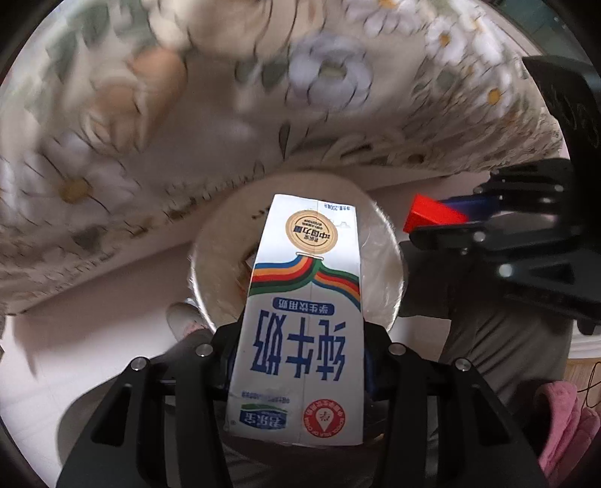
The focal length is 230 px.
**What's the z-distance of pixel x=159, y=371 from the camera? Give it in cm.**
Somewhere near 6.5cm.

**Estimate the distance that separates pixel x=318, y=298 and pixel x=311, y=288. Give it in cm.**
The distance is about 0.5cm.

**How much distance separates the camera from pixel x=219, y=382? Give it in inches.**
Pixel x=219, y=382 sits about 2.5in away.

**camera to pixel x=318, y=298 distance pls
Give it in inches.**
That's 3.5in.

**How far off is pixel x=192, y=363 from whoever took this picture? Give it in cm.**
The depth is 6.6cm.

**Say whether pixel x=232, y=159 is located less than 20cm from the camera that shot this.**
yep

